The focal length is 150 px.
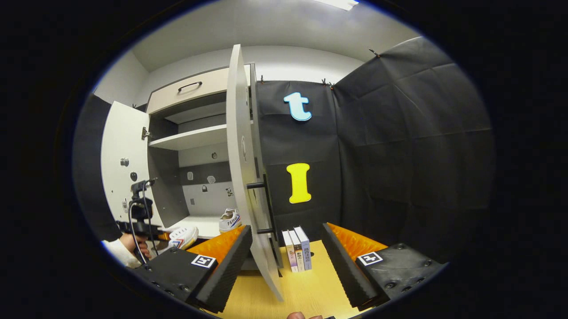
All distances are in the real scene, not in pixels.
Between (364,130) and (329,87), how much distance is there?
25.99 inches

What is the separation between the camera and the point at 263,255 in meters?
0.220

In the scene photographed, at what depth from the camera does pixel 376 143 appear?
742mm

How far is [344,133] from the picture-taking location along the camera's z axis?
1.043 m

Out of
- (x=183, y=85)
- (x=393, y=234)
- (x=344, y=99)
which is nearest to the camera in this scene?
(x=183, y=85)

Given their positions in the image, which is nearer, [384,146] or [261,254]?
[261,254]

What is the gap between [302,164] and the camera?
40.89 inches

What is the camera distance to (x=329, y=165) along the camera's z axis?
1.080 meters

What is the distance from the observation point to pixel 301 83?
1093 mm

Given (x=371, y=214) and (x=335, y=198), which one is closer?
(x=371, y=214)

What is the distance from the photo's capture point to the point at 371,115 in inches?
29.49

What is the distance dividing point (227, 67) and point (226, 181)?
2.100 feet

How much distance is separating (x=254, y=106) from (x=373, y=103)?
0.741m

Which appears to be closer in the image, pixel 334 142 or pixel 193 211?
pixel 193 211

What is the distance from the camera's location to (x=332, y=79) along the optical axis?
1.172 metres

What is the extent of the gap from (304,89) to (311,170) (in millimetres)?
794

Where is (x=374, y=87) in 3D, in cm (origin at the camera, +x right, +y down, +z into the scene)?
(56.8, -54.7, 65.3)

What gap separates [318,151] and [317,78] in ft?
2.786

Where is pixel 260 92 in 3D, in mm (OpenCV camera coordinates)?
(-194, -637, 1006)

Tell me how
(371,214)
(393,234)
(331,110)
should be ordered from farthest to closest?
(331,110) → (371,214) → (393,234)

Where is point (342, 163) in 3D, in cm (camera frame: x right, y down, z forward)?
(45.9, 0.2, 108.2)

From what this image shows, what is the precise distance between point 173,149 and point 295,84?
1.100 meters

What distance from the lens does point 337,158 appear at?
1.097 meters
